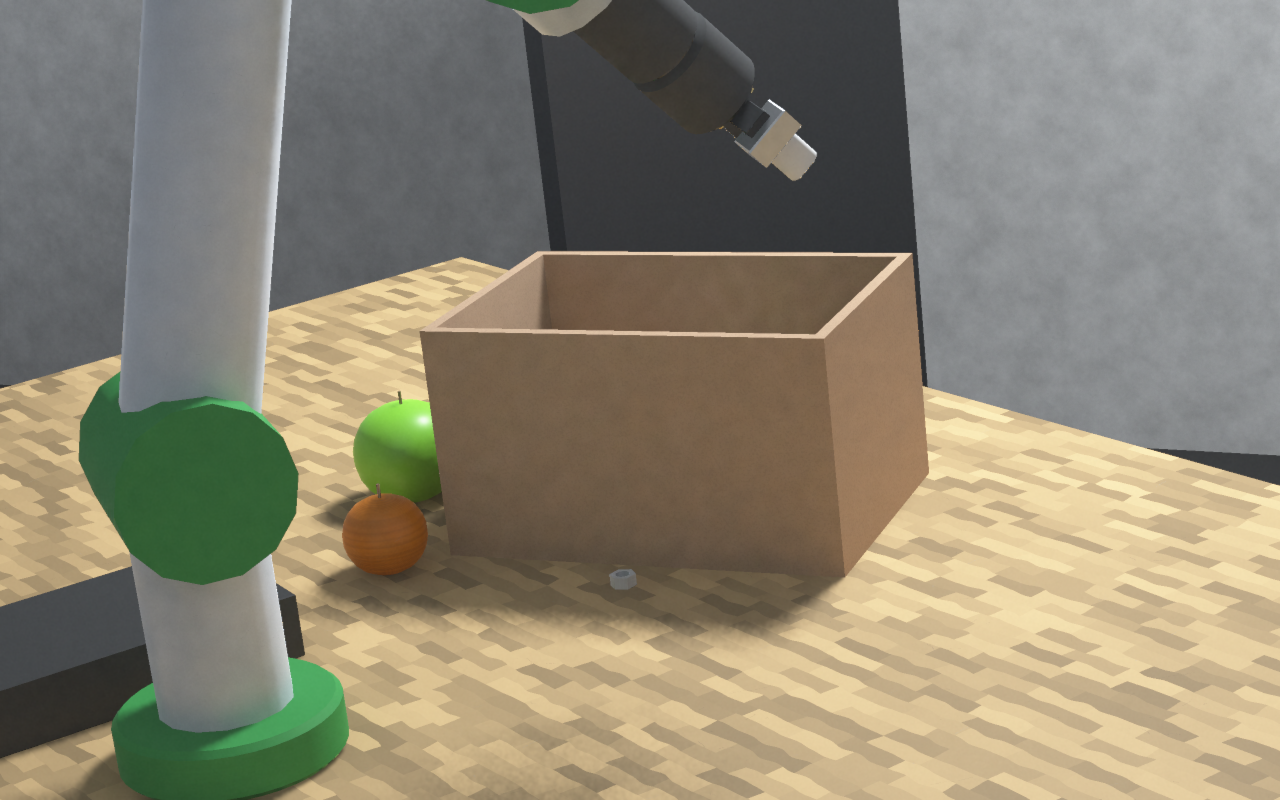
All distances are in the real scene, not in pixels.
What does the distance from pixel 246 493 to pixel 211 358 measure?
0.080 metres

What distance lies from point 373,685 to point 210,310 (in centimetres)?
31.5

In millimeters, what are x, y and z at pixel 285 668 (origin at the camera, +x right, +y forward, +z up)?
(-215, 1582, -163)

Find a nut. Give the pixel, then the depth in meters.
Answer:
(623,579), 1.788 meters

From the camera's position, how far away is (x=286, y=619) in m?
1.728

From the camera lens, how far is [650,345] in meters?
1.768

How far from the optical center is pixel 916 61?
4.154 m

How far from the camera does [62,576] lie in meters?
1.932

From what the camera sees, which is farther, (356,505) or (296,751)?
(356,505)

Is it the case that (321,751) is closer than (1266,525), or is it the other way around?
(321,751)

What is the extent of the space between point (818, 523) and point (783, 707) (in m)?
0.208

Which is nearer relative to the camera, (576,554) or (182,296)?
(182,296)

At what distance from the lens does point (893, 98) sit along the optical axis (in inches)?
127.40

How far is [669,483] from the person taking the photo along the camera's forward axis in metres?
1.798

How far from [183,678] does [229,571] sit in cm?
8.2

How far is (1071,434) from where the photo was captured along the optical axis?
6.524ft

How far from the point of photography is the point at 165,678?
5.109 feet

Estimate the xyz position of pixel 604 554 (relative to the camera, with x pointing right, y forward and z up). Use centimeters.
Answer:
(-2.5, 183.7, -10.9)
